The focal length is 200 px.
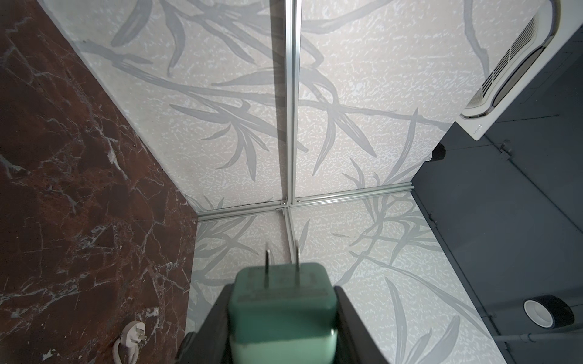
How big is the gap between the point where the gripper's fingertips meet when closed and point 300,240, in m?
0.75

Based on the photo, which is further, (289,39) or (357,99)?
(357,99)

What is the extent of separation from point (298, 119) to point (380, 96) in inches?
9.21

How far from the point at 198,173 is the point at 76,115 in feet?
1.19

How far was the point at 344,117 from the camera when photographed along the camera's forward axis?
2.000 feet

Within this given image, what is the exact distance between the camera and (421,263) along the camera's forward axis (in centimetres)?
76.8

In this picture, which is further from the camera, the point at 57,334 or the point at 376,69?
the point at 376,69

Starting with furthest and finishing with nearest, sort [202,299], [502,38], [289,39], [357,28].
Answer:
[202,299]
[502,38]
[357,28]
[289,39]

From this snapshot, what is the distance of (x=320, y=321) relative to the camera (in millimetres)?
75

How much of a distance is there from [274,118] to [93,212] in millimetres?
427

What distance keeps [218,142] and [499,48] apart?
77.8 centimetres

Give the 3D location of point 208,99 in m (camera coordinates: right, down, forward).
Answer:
(-0.200, -0.188, 0.501)

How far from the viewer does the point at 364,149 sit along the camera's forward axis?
0.73m

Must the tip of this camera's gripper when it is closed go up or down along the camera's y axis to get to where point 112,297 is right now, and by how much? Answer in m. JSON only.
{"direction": "down", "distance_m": 0.145}

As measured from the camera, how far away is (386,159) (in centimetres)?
79.4

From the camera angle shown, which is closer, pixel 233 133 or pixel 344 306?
pixel 344 306

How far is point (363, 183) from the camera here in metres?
0.90

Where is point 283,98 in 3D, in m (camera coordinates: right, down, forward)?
(-0.018, -0.201, 0.533)

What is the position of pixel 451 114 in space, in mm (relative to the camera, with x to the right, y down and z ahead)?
(526, -204, 665)

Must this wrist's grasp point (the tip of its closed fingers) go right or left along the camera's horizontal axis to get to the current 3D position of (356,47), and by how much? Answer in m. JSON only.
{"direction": "right", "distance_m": 0.150}

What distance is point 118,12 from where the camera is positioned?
353 millimetres

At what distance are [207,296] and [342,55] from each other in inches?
31.50

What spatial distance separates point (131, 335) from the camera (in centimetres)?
36.8

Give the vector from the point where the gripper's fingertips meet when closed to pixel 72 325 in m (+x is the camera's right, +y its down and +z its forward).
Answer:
(-0.313, 0.143, 0.199)

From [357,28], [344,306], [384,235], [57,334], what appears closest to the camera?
[344,306]

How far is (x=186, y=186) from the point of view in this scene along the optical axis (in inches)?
28.70

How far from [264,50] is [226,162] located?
351mm
